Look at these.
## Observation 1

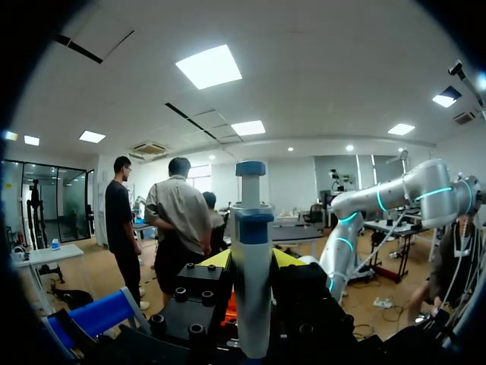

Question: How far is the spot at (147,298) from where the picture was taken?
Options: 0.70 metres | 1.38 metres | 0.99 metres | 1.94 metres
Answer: 1.38 metres

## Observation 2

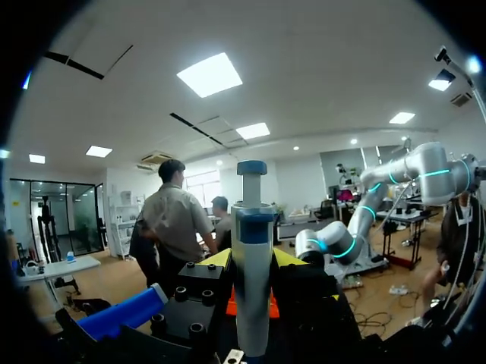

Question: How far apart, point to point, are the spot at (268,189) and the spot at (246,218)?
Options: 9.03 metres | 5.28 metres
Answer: 5.28 metres

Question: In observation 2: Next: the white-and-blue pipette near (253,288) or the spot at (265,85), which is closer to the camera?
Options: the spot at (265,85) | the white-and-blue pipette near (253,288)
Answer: the white-and-blue pipette near (253,288)

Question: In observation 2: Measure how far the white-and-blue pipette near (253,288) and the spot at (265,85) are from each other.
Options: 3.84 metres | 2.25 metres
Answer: 2.25 metres

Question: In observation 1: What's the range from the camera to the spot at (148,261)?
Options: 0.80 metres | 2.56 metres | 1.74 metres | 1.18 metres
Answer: 2.56 metres

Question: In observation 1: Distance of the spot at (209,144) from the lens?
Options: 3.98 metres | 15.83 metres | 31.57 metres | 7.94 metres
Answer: 3.98 metres

